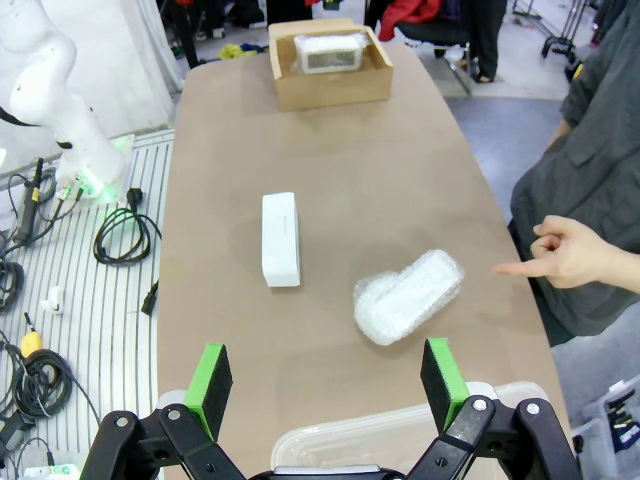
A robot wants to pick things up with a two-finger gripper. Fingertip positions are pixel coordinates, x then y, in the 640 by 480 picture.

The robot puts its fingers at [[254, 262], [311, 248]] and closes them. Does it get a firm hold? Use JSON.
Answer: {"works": true}

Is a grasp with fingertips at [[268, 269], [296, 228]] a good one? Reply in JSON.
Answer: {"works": false, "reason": "too_narrow"}

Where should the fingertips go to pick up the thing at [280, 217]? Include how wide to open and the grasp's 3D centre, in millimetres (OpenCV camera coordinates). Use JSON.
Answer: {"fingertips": [[259, 242], [305, 238]], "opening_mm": 69, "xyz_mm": [-56, -11, 537]}

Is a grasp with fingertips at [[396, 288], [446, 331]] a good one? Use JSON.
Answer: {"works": false, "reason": "finger_hits_object"}

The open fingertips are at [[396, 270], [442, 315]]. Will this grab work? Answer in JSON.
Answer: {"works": true}

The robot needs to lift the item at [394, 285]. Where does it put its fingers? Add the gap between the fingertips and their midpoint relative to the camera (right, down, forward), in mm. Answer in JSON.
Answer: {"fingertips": [[397, 270], [436, 321]], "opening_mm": 89, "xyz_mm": [128, 63, 474]}

